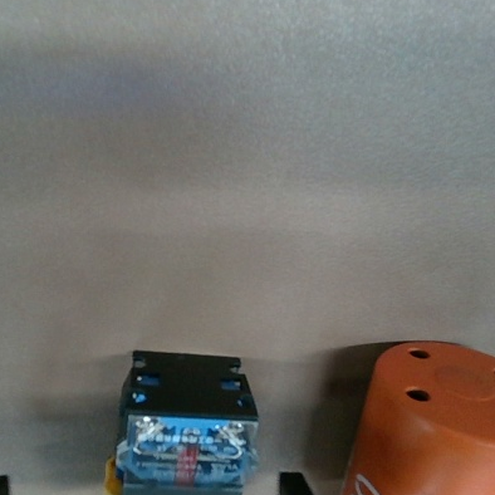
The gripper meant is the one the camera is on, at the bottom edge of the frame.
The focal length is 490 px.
How far to the side of the end effector does the yellow-capped button located at (186, 455) lie, in inches? Answer in JSON. Positive means right.
Answer:
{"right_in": 0.5}
Measure how far the yellow-capped button located at (186, 455) sits above or below the gripper's centerline in the wrist view. In inches, please. Answer in JSON. Count down as positive.
Answer:
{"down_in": -1.1}
depth of the yellow-capped button located at (186, 455)
In inches, please. Answer in JSON.
Answer:
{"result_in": 4.9}
